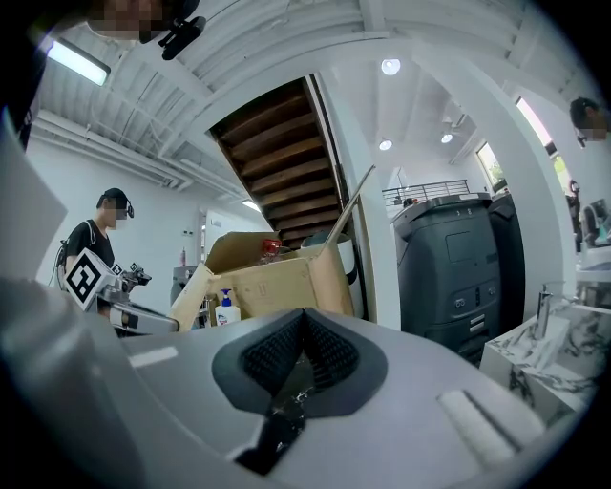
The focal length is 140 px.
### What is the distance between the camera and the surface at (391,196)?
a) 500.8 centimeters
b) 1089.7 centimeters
a) 500.8 centimeters

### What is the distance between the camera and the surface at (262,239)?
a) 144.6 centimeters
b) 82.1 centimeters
b) 82.1 centimeters

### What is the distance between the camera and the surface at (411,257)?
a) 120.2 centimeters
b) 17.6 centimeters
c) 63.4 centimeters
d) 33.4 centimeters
c) 63.4 centimeters

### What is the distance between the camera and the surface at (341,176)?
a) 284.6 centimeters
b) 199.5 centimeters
b) 199.5 centimeters

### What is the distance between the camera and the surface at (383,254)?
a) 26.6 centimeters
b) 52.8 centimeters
b) 52.8 centimeters

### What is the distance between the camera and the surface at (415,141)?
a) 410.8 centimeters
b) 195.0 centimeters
a) 410.8 centimeters

